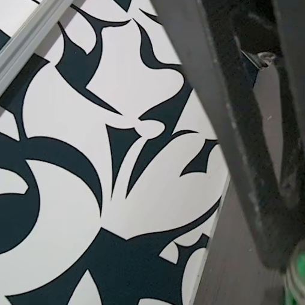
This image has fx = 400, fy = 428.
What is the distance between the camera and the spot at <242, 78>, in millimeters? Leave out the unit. 95
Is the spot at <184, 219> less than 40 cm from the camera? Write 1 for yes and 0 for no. 0
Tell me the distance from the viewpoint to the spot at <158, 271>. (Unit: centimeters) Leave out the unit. 73.3
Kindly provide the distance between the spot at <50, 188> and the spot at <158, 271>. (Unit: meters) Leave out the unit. 0.214
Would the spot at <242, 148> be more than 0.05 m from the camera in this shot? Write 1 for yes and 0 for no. 1
